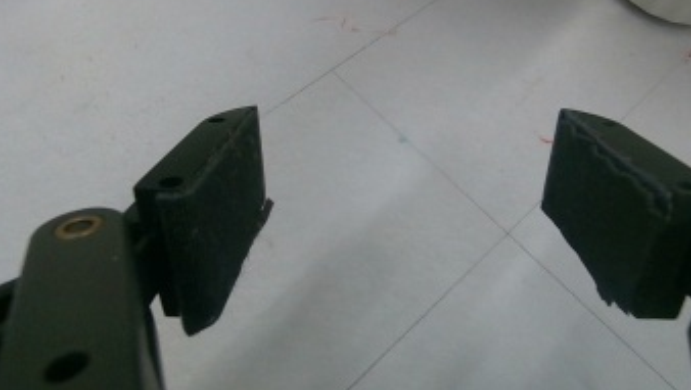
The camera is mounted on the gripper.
How far away does point x=610, y=333 sit from the point where this was shot? Tell me briefly.
=> 0.131m.
Quick check: how far is point x=467, y=156 from point x=606, y=84? Answer in a sentence.
=> That's roughly 0.069m.
Looking at this photo, what's the depth of point x=489, y=23? Tell me briefly.
=> Maybe 0.186m.
What is the distance between point x=653, y=121 and point x=489, y=23, measured point to point? Tell me briefly.
=> Looks like 0.077m.
Relative to the camera, is point x=274, y=47 nearer than point x=467, y=156? True or false?
=> false
